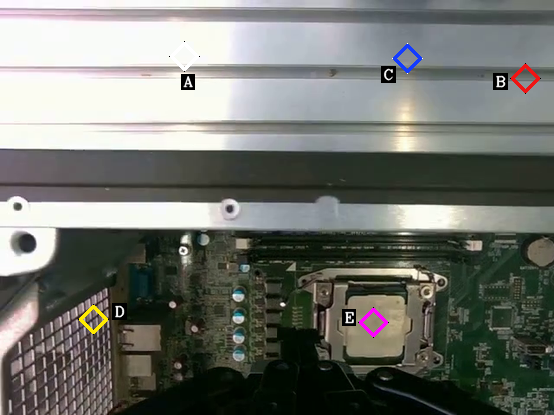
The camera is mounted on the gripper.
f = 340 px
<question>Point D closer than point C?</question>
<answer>Yes</answer>
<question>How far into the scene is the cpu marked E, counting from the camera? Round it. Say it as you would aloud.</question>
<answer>Twenty-three centimetres</answer>
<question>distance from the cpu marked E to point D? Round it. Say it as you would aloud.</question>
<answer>Seventeen centimetres</answer>
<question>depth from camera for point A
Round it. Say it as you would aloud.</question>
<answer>Twenty-five centimetres</answer>
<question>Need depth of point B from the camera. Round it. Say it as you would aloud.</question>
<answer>Twenty-five centimetres</answer>
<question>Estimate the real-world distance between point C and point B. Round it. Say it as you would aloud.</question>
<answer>Nine centimetres</answer>
